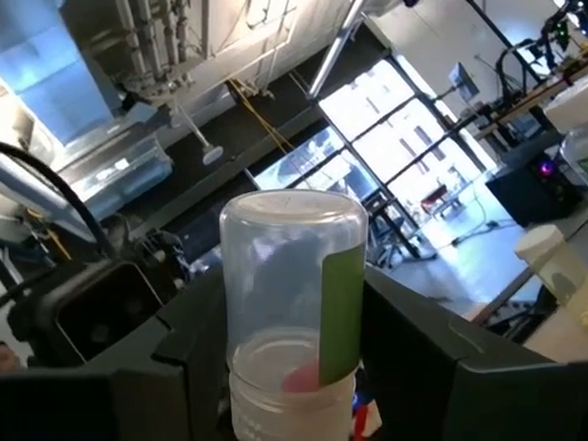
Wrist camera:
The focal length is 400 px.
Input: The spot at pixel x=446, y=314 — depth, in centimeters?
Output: Its depth is about 7.9 centimeters.
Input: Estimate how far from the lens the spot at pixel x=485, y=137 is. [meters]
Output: That's 3.776 meters.
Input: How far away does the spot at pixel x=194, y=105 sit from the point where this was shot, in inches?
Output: It's roughly 162.3 inches from the lens.
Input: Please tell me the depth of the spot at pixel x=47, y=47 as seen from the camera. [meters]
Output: 2.229 meters, roughly.
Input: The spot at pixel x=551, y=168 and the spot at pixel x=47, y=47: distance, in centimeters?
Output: About 356.0 centimeters apart.
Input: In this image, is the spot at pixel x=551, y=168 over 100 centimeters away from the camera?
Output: Yes.
